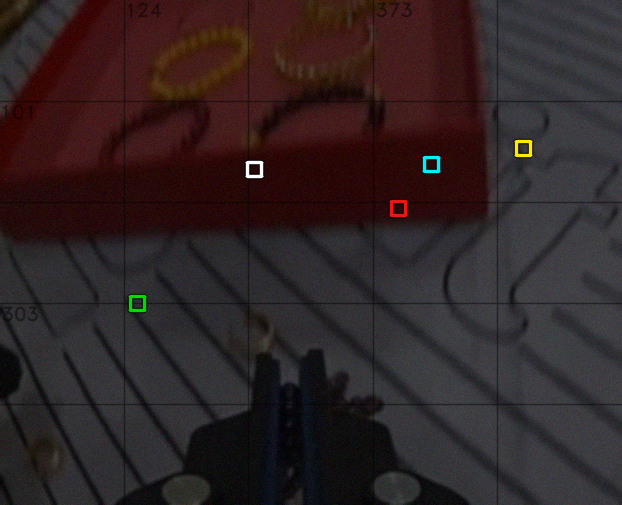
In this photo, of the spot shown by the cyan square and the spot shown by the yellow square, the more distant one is the spot shown by the yellow square.
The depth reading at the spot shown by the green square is 9.9 in.
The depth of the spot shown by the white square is 8.6 in.
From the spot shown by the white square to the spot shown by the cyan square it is 2.5 in.
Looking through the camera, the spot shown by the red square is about 8.9 in away.
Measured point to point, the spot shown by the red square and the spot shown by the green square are 4.6 in apart.
